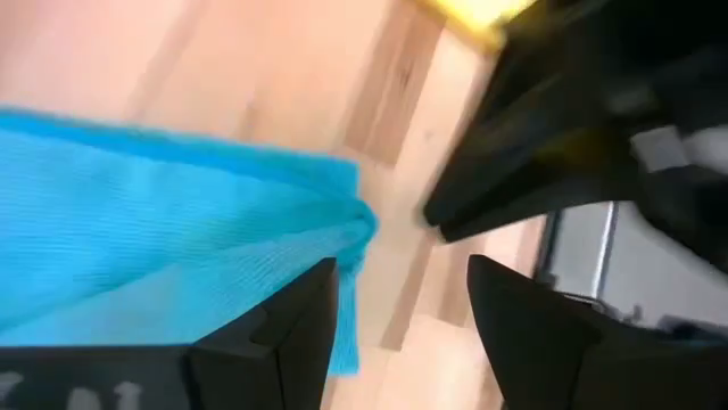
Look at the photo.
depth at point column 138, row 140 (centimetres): 16
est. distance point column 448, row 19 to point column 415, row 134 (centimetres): 9
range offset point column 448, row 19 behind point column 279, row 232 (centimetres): 6
